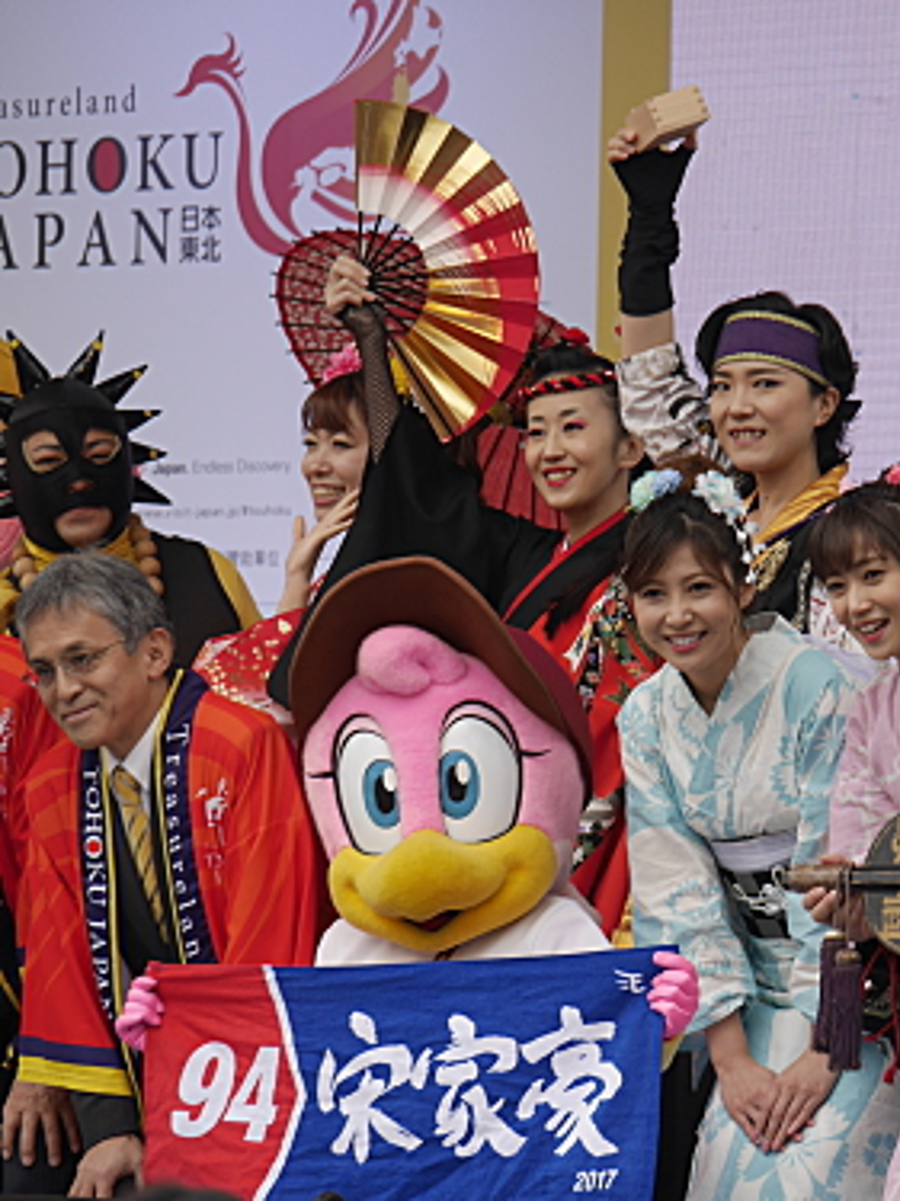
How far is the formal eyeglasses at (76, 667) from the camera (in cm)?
1730.0
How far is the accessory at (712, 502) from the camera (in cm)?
1745.0
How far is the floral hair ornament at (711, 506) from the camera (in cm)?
1745.0
